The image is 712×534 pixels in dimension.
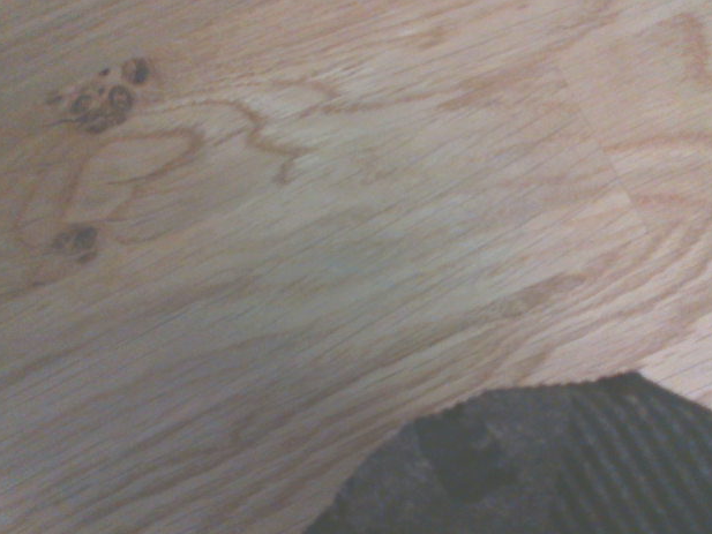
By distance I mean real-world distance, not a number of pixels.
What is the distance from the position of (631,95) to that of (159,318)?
13.0cm

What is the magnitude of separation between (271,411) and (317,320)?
0.02 meters

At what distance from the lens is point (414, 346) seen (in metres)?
0.17

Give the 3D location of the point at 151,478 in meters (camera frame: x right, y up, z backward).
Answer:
(-0.047, -0.049, -0.164)

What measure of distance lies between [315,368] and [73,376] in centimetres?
5.6

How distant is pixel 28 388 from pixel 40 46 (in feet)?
0.27

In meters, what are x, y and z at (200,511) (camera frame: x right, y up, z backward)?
(-0.036, -0.056, -0.163)

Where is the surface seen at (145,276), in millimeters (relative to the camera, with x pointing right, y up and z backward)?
(-50, -2, -168)

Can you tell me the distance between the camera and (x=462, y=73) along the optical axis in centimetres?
17.8

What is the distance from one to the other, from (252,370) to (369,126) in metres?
0.07

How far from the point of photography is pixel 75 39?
0.575ft

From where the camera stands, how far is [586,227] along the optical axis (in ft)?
0.57

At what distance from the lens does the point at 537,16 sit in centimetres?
18.1

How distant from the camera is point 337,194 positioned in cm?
17.2

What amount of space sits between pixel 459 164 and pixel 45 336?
0.11 metres

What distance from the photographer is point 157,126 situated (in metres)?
0.17

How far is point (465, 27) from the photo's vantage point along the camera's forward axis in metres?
0.18

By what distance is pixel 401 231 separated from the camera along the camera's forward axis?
0.17 metres
